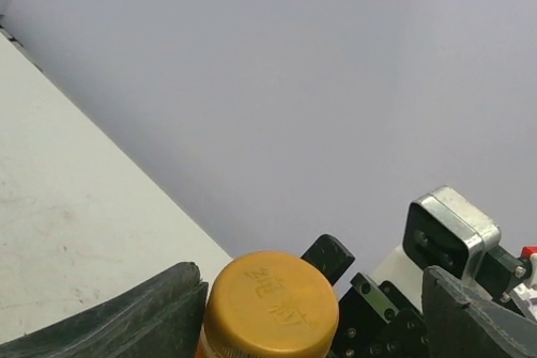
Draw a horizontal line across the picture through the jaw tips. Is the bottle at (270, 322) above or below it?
below
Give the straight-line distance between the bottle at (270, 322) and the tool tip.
2.1 cm
